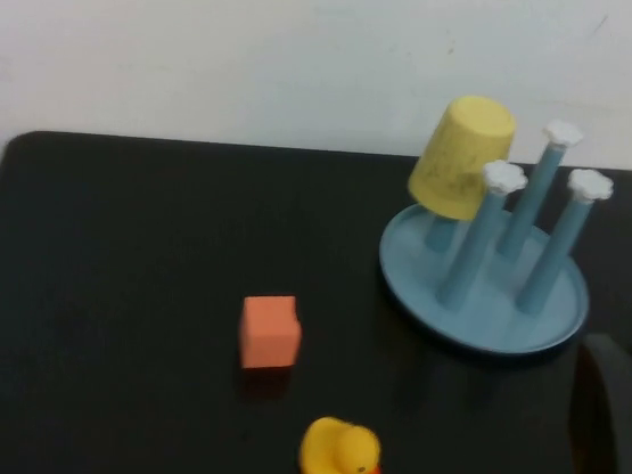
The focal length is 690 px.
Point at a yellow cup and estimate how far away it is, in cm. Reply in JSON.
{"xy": [472, 137], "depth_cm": 54.7}
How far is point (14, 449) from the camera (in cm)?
41.0
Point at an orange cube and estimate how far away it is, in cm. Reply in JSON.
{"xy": [269, 336], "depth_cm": 48.4}
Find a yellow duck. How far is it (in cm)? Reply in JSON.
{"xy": [337, 446], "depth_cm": 43.4}
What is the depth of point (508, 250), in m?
0.641
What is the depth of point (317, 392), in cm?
49.3
